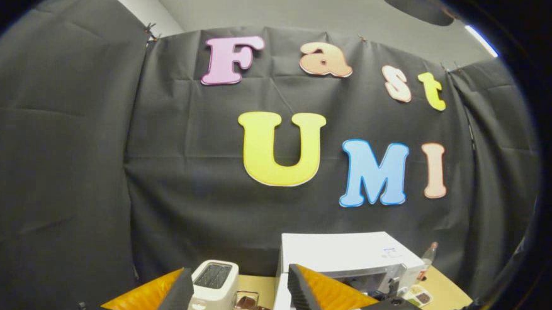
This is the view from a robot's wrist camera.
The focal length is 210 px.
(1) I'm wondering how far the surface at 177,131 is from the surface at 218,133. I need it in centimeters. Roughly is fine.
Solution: Close to 18cm.
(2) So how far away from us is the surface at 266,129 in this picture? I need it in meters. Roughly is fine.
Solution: It's 0.81m away.
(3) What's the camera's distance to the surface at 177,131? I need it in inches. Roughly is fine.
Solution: Roughly 30in.
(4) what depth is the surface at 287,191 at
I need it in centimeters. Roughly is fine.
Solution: It's roughly 77cm from the lens.
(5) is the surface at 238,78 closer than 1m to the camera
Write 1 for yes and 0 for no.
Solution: 1
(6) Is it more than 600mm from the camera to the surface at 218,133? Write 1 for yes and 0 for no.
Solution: 1
